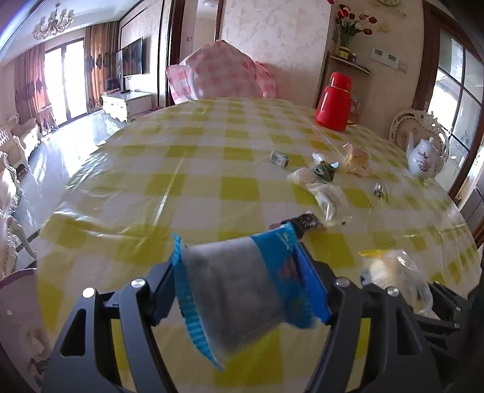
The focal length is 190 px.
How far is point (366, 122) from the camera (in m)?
1.18
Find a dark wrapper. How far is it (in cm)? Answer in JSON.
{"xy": [309, 223], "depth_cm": 20.9}
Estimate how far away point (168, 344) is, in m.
0.11
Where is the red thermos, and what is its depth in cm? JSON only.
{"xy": [334, 102], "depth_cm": 57.8}
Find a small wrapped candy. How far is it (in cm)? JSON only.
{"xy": [279, 158], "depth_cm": 34.4}
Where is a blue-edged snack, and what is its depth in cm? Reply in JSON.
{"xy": [236, 296], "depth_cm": 9.0}
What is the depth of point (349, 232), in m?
0.24
